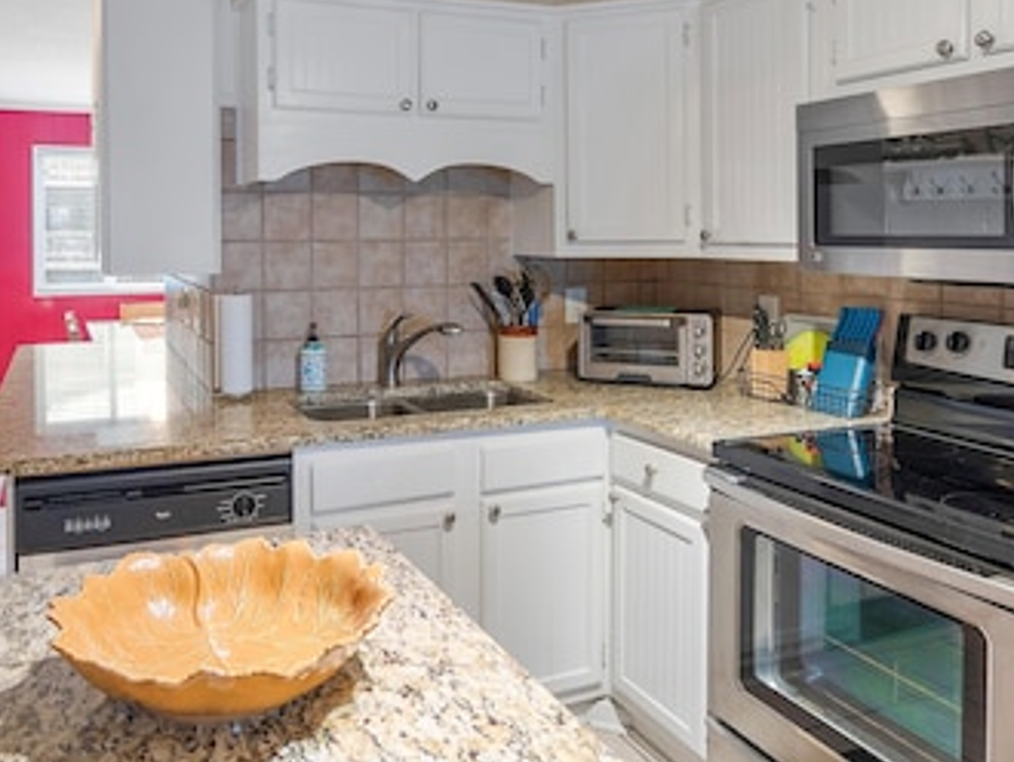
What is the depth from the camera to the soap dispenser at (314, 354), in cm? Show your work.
Edge pixels: (311, 322), (311, 395)
Real span across the view ≈ 21.6 cm
Span in the image = 395 - 322 = 73 px
Focal length ≈ 920 px
Distance = focal length · real span / span in the image = 920 · 21.6 / 73 = 272.2 cm
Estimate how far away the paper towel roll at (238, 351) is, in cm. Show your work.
Edge pixels: (234, 292), (236, 397)
Real span across the view ≈ 29.8 cm
Span in the image = √((236 - 234)² + (397 - 292)²) = 105 px
Distance = focal length · real span / span in the image = 920 · 29.8 / 105 = 261.1 cm
